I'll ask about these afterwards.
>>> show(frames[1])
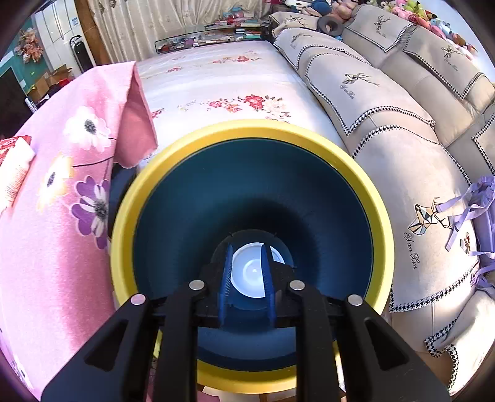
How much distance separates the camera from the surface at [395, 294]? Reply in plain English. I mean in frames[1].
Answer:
41.3 cm from the camera.
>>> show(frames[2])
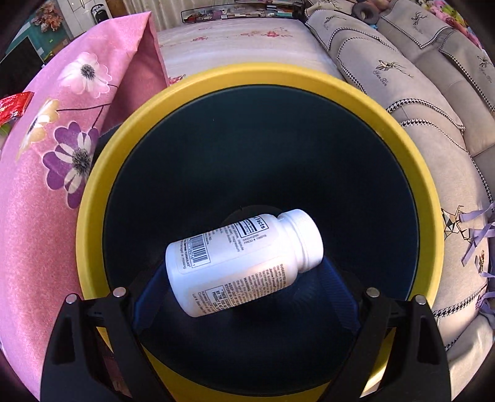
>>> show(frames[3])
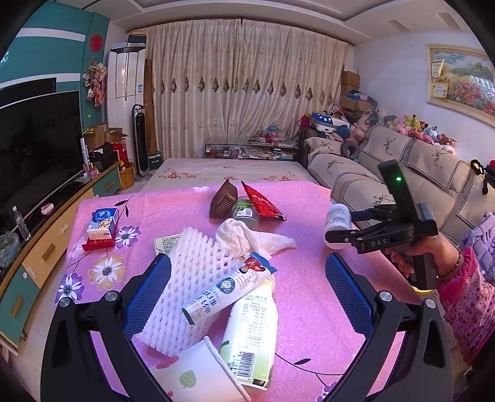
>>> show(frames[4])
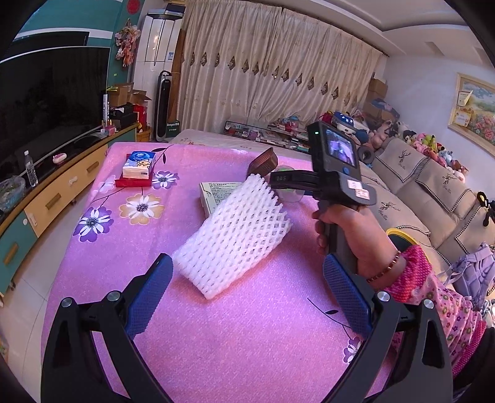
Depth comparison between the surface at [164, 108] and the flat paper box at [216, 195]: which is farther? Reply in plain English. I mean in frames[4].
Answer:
I think the surface at [164, 108].
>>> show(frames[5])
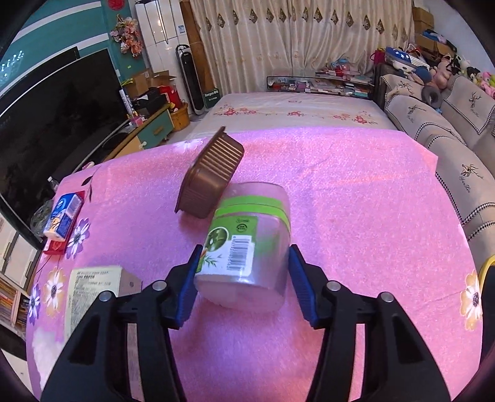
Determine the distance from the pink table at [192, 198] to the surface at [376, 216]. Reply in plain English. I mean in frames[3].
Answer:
Around 37.5 cm.
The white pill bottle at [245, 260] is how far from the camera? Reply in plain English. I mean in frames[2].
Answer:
It's 8.8 cm away.
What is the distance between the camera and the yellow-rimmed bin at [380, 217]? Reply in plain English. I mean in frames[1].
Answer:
Looks like 13.3 cm.
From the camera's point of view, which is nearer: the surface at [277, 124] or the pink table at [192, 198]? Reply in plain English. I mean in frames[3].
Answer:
That's the pink table at [192, 198].
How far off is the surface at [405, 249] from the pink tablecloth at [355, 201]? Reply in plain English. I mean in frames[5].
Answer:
Somewhere around 6.8 cm.
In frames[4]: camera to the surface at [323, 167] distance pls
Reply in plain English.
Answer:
The camera is 21.5 cm from the surface at [323, 167].
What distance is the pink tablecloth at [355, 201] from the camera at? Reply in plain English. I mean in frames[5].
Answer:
It's 15.8 cm away.
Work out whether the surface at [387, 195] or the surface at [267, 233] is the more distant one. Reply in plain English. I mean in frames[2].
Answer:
The surface at [387, 195] is more distant.
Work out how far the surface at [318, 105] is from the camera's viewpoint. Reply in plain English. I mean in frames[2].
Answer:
12.8 cm or so.
